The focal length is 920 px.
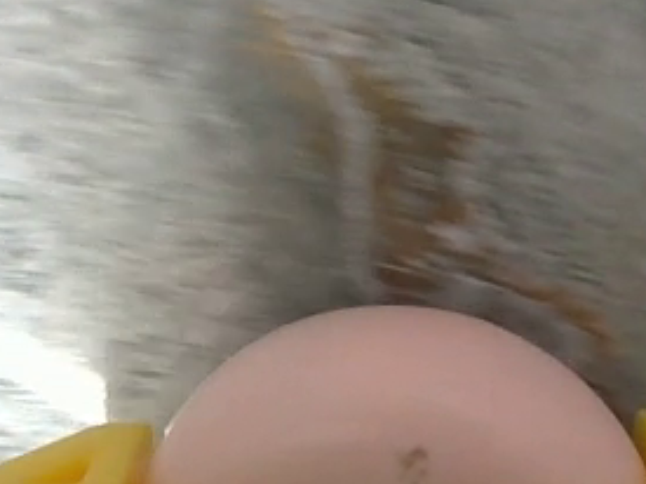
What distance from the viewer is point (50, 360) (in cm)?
10.4

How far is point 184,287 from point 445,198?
0.095 feet

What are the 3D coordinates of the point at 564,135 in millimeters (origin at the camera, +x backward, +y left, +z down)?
(-88, -24, -10)

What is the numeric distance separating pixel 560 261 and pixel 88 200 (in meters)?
0.049

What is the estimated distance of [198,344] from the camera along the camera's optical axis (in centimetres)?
10.1

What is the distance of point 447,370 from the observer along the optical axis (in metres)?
0.080

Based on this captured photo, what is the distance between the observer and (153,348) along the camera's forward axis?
0.102 metres

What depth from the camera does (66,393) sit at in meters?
0.106

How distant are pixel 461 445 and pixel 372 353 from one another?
0.011 m

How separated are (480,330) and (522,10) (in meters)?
0.030

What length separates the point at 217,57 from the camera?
0.090 m

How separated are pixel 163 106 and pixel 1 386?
0.124ft

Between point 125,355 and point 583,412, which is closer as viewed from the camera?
point 583,412

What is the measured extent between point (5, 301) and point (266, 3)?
1.72 inches

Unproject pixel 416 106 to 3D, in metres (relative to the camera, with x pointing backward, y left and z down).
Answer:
(-0.089, -0.009, -0.013)

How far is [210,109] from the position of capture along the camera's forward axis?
0.301ft

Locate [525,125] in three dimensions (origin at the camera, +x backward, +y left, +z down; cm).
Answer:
(-8.8, -2.0, -1.1)

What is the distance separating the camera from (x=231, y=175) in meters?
0.094

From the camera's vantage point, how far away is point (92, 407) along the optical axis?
106mm
